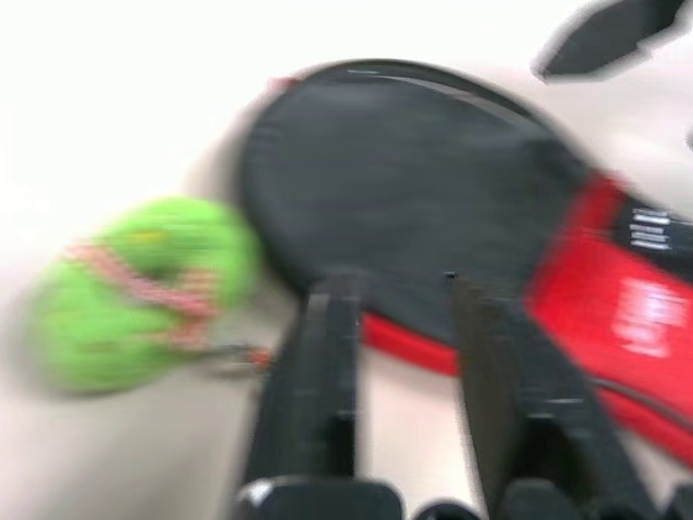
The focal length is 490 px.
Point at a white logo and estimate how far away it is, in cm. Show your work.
Location: (650, 309)
Opposite edges: (618, 311), (679, 326)
Apparent size = √((679 − 618)² + (326 − 311)²) = 63 px
True size ≈ 2.4 cm
Distance from the camera = focal length × true size ÷ apparent size = 490 × 2.4 ÷ 63 = 18.7 cm
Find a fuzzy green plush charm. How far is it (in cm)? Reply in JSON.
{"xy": [136, 297], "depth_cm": 16.3}
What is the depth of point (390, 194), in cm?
21.8
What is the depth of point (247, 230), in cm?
19.3
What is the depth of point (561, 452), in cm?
6.2
